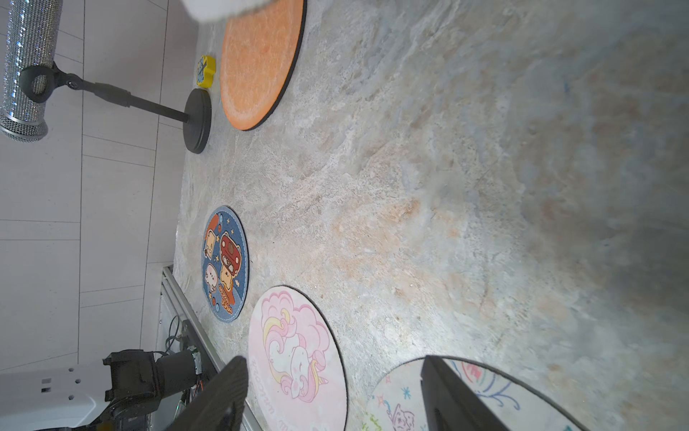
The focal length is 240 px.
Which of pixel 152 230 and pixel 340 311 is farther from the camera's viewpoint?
pixel 152 230

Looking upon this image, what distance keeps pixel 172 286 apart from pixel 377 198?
632mm

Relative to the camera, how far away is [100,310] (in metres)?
0.623

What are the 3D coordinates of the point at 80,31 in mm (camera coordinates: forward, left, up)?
(460, 486, 346)

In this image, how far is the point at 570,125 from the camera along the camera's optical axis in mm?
127

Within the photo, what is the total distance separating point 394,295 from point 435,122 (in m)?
0.127

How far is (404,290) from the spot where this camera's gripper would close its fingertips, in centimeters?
10.8

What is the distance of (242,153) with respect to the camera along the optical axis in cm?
38.0

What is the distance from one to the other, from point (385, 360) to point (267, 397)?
206 millimetres

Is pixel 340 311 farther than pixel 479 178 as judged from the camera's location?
Yes

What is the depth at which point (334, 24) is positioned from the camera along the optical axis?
244 mm

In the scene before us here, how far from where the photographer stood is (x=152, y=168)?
0.602 meters

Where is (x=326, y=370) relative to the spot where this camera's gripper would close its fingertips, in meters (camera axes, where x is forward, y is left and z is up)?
(0.151, 0.010, -0.087)

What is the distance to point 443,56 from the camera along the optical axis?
0.564ft

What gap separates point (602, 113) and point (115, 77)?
0.754m

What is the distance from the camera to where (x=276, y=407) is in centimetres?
30.5

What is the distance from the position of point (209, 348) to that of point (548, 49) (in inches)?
22.00

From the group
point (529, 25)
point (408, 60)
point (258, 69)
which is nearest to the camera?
point (529, 25)

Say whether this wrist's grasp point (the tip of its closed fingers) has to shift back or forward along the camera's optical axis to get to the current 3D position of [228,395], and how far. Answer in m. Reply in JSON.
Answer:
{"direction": "back", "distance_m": 0.019}

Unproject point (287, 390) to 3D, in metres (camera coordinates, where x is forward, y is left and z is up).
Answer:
(0.290, 0.058, -0.186)

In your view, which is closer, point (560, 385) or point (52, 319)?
point (560, 385)

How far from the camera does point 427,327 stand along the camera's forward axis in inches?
6.96

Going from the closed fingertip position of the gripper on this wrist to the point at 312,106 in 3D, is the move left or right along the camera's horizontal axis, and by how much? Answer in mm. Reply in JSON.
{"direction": "left", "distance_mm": 26}

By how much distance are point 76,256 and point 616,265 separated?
86.5 centimetres

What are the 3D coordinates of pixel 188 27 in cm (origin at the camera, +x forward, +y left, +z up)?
(55.8, 34.0, 42.5)

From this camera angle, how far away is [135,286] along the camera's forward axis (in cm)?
65.8

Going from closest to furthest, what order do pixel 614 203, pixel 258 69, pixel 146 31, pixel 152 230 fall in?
pixel 614 203, pixel 258 69, pixel 146 31, pixel 152 230
